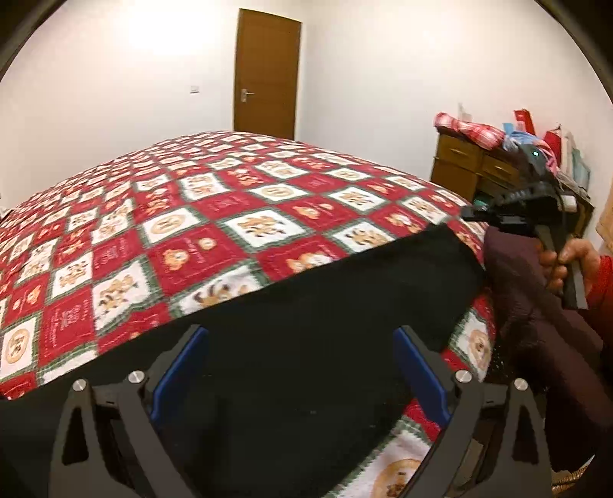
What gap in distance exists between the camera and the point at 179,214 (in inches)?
12.57

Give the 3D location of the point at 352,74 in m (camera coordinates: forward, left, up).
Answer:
(1.801, -0.545, 1.926)

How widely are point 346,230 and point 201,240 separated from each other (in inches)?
7.24

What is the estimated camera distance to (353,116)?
2.03m

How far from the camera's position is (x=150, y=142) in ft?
5.44

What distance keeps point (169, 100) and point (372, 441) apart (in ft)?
8.28

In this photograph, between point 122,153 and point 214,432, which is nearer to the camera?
point 214,432

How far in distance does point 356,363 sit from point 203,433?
11.1cm

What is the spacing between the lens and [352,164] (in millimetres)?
591

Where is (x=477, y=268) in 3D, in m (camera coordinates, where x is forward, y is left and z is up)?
(0.267, -0.256, -0.010)

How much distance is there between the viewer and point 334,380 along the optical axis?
14.0cm

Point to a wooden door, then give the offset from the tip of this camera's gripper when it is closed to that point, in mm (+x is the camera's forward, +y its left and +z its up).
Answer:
(266, 74), offset (1888, 370, 2157)

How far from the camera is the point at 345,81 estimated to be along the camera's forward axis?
1.90m

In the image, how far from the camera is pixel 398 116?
1.68 m

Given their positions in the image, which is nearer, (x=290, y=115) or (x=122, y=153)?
(x=122, y=153)

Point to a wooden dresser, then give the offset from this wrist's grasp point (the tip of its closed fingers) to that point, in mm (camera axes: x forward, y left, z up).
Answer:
(471, 164), offset (907, -1032, 619)

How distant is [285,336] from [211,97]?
2.56 metres

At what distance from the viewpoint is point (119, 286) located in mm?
198

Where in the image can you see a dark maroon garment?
[536, 307]

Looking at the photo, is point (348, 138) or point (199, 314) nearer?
point (199, 314)
